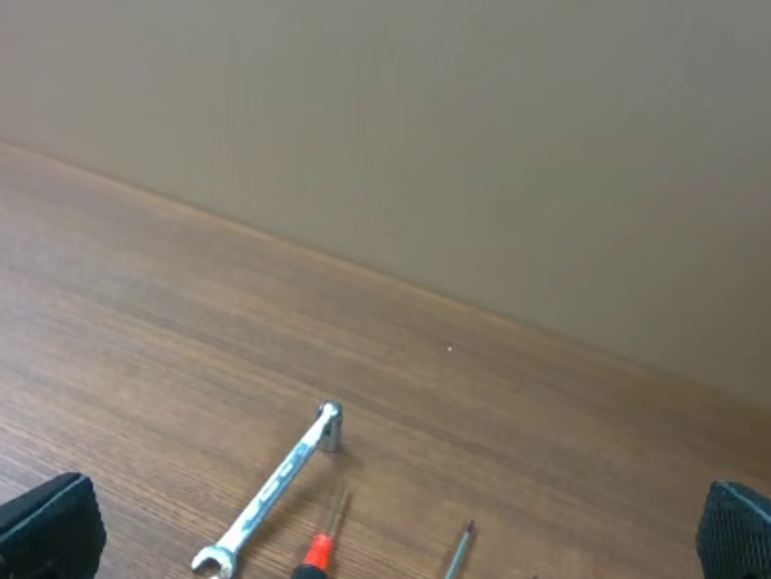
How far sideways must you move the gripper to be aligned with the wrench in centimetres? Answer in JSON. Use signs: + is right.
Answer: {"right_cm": -6.8}
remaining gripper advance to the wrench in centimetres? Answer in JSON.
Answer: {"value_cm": 17.9}
